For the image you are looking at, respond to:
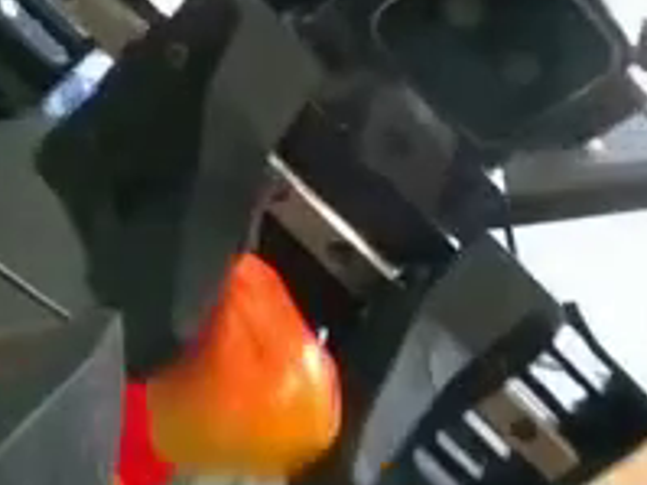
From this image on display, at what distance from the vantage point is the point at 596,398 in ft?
0.814

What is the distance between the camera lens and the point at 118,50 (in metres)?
0.221

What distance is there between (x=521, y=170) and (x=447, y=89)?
78.2cm

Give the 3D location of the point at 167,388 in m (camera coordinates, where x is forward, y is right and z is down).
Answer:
(0.163, -0.024, 0.022)

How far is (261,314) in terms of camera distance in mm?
163

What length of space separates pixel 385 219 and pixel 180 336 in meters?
0.089

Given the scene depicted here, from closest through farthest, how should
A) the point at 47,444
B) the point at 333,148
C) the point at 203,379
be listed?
the point at 47,444, the point at 203,379, the point at 333,148

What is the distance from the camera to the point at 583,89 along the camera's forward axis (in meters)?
0.227

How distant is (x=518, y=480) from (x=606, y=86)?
0.094m

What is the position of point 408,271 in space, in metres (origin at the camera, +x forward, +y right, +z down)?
(0.229, 0.018, 0.006)

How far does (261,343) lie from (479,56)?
0.098 metres

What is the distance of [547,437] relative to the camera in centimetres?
24.5

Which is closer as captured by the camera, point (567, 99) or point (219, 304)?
point (219, 304)

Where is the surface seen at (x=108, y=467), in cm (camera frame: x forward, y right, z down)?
(10.1, -2.0, 2.1)

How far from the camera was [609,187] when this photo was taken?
997 millimetres

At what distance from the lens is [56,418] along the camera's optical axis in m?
0.085

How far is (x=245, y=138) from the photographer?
0.188 meters

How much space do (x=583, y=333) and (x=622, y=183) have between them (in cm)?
79.2

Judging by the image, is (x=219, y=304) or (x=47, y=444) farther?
(x=219, y=304)

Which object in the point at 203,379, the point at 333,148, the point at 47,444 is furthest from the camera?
the point at 333,148

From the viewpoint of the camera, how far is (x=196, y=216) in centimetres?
16.8

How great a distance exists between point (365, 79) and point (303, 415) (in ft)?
0.308
